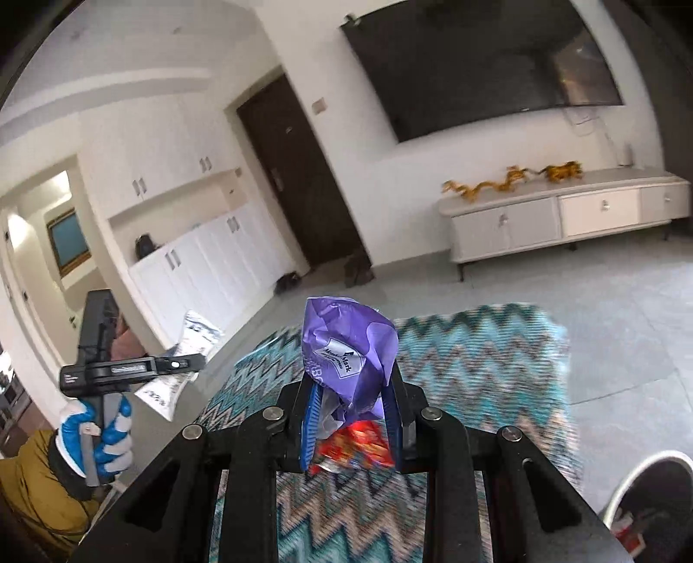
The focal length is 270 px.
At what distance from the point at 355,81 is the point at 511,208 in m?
1.162

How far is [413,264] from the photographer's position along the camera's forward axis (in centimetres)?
177.5

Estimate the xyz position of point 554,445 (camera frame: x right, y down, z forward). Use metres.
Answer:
(0.194, 0.144, 0.168)

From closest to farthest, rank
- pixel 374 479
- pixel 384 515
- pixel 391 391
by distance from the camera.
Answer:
pixel 391 391 < pixel 384 515 < pixel 374 479

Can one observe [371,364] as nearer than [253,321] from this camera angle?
Yes

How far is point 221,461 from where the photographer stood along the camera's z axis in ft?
0.199

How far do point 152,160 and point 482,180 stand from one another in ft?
7.769

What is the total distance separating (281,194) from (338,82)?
1.472 m

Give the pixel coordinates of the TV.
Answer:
[476, 65]

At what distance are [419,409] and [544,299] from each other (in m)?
1.209

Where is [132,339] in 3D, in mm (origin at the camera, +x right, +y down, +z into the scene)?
(-2827, 583, 2545)

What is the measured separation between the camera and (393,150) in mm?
1409

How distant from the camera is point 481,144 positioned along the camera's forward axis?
3.892 ft

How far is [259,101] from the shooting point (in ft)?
6.624

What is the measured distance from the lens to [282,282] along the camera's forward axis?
101.04 inches

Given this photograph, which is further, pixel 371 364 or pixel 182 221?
pixel 182 221

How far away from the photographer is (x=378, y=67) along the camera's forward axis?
1.087m

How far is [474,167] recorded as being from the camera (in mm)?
1269
